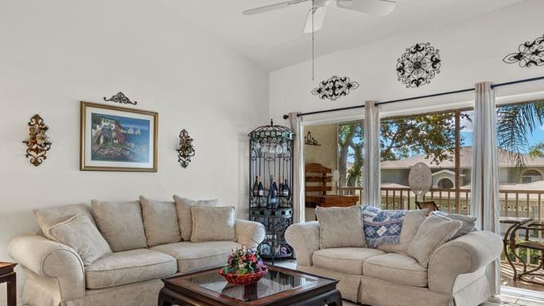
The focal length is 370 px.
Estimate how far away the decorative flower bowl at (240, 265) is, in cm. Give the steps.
Endpoints: (219, 269), (267, 269)
Real size ~ 35.5 cm
Apparent size = 267 - 219 = 48 px
Distance = focal length * real size / apparent size = 370 * 35.5 / 48 = 273.6 cm
